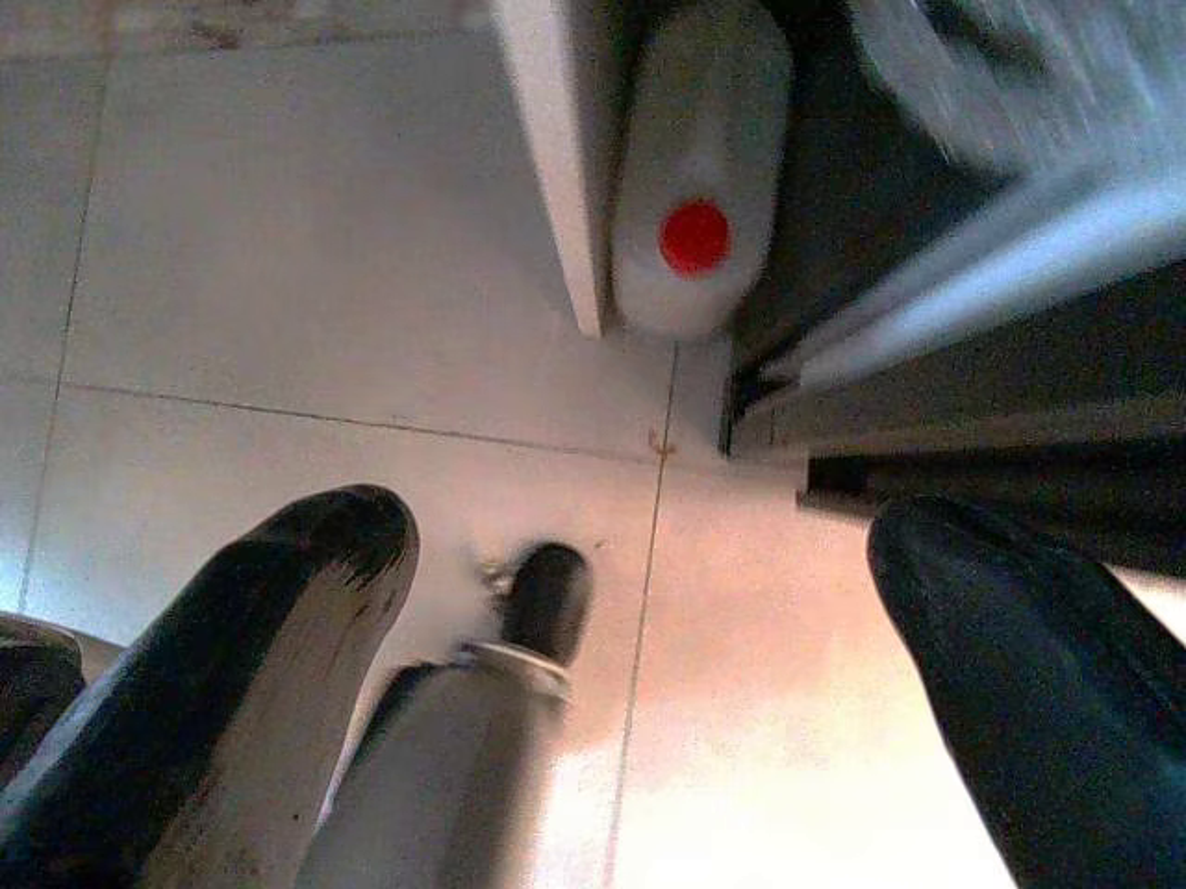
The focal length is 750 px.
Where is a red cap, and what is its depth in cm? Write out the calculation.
Pixel: (693, 232)
Opposite edges: (662, 254), (727, 222)
Size in pixels = √((727 − 662)² + (254 − 222)²) = 72 px
Physical size ≈ 4.5 cm
Depth = focal length × physical size / size in pixels = 750 × 4.5 / 72 = 46.9 cm
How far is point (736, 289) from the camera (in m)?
0.497
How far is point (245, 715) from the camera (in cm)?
6.0
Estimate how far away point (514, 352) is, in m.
0.671
